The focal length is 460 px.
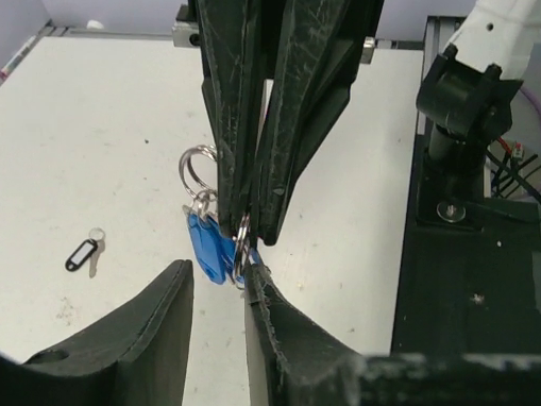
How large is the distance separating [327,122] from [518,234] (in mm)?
421

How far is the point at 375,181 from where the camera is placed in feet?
1.90

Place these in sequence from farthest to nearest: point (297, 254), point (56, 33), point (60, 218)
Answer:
point (56, 33) > point (60, 218) > point (297, 254)

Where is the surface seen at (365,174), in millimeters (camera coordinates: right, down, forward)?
(116, -35, 586)

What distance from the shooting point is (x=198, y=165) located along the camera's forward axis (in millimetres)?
623

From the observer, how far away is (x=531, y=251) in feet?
1.64

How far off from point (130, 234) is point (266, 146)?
462mm

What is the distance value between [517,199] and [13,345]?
1.940 ft

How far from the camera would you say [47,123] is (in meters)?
0.71

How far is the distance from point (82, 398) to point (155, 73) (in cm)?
77.5

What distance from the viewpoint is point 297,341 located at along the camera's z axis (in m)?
0.08

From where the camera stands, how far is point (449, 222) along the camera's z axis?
1.724ft

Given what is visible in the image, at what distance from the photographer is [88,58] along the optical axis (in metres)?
0.81

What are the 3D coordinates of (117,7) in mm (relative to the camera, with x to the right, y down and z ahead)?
(-297, -377, 877)

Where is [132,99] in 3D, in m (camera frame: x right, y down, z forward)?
(-0.222, -0.165, 0.725)

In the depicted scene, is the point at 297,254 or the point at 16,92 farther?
the point at 16,92

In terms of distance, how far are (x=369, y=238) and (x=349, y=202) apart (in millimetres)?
55

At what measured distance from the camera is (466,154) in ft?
1.74

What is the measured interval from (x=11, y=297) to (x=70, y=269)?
0.251 ft

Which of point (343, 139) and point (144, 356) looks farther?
point (343, 139)

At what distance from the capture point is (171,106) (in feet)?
2.31

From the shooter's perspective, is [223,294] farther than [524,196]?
No

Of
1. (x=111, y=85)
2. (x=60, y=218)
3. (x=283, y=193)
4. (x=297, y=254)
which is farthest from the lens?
(x=111, y=85)
